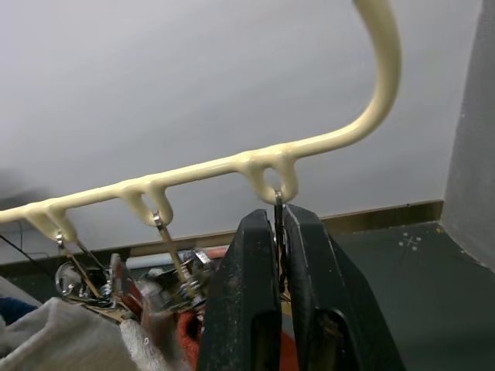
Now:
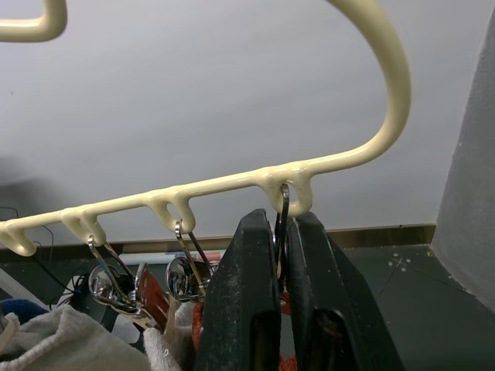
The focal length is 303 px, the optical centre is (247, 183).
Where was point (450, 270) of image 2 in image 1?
[462, 244]
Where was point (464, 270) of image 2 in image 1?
[476, 244]
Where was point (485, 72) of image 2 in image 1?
[484, 37]
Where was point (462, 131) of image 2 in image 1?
[463, 102]
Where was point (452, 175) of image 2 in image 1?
[457, 148]
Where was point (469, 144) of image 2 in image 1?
[472, 114]
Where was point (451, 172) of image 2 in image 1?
[455, 145]
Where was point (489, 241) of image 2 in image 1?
out of view
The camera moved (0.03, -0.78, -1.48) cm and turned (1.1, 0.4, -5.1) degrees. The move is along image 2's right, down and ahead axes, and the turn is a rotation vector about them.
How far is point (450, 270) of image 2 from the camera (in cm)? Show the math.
In image 1: (462, 244)
Lens distortion: small
Without the rotation = (462, 244) rotated by (-1.1, -0.4, 5.1) degrees = (453, 269)
Shift in x = 453 − 450 = 3 px, too small to triangulate
Depth by eye ≈ 94.6 cm
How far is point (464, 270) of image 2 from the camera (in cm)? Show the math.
In image 1: (476, 244)
Lens distortion: small
Without the rotation = (476, 244) rotated by (-1.1, -0.4, 5.1) degrees = (467, 270)
Shift in x = 467 − 464 = 3 px, too small to triangulate
Depth by eye ≈ 87.9 cm
